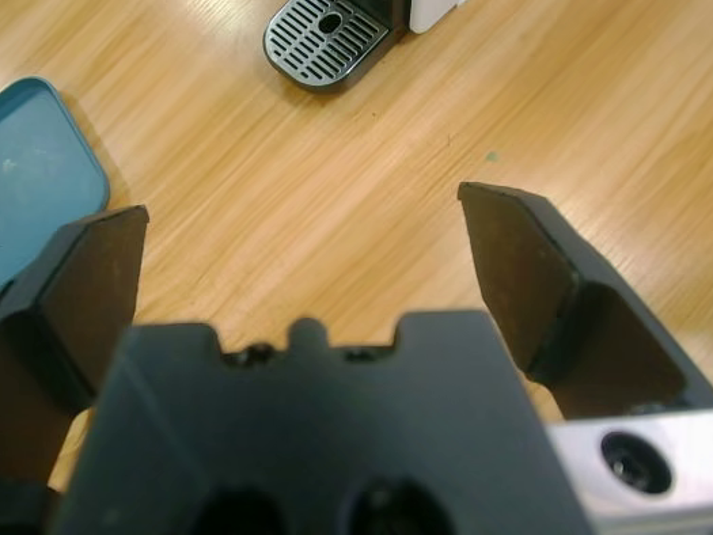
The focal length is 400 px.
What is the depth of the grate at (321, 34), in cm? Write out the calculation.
Actual size ≈ 7.3 cm
Endpoints: (286, 73), (350, 4)
Size in the image = √((350 − 286)² + (73 − 4)²) = 94 px
Distance = focal length × actual size ÷ size in the image = 400 × 7.3 ÷ 94 = 31.1 cm
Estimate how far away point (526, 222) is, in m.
0.09
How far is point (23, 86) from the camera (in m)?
0.38
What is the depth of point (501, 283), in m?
0.10
